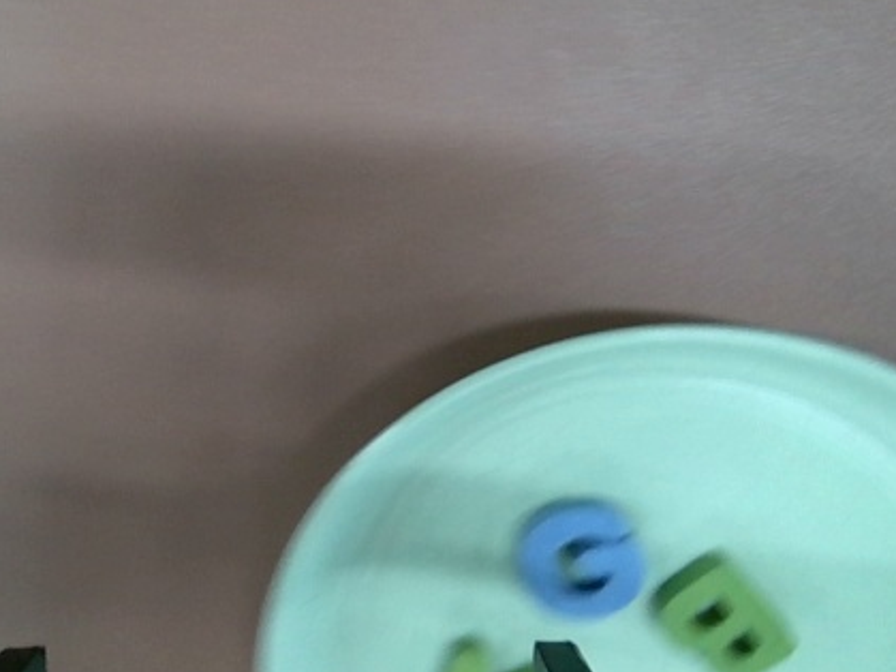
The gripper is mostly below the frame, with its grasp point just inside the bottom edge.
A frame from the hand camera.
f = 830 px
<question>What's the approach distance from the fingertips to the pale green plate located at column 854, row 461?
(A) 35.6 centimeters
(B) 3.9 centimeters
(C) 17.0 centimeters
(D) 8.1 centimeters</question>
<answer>(B)</answer>
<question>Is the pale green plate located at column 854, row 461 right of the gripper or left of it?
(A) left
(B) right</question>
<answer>(B)</answer>
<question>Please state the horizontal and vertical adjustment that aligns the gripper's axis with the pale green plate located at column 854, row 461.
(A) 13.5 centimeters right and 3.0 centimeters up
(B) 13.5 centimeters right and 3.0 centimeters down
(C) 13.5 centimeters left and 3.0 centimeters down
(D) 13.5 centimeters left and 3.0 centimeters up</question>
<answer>(A)</answer>
